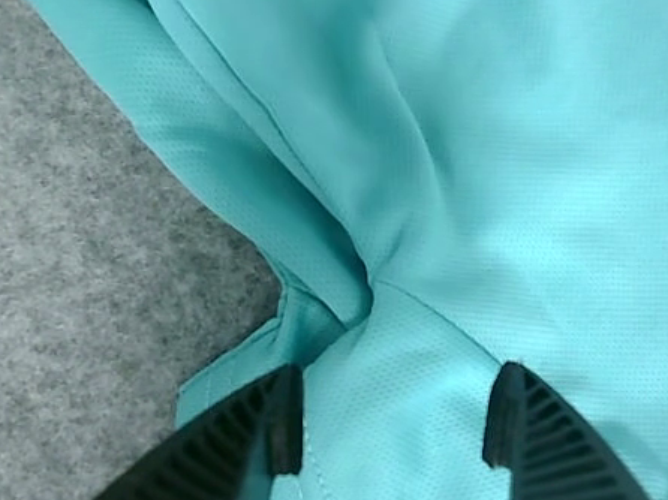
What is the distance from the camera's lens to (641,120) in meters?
0.164

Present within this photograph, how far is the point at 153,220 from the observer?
0.584 feet

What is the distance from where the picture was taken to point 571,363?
0.505 ft

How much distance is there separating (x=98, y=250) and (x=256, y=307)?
0.140 ft

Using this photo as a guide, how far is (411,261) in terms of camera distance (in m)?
0.152

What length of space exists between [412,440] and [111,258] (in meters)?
0.089

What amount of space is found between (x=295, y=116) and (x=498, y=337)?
0.067 meters

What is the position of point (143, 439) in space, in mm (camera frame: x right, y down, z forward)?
(-48, 47, 173)

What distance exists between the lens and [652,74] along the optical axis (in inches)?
6.51

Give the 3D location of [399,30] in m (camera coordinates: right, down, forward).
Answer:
(0.015, -0.051, 0.158)

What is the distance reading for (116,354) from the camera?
174mm

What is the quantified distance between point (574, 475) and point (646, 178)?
0.307 feet

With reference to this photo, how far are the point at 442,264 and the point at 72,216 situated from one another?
0.095 metres

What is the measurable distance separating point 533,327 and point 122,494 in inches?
3.76

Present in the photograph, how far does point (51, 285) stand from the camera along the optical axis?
0.175 metres

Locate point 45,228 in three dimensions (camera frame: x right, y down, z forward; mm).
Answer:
(-73, -6, 177)

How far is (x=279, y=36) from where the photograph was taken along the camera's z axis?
0.509 ft

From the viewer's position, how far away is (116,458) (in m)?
0.172
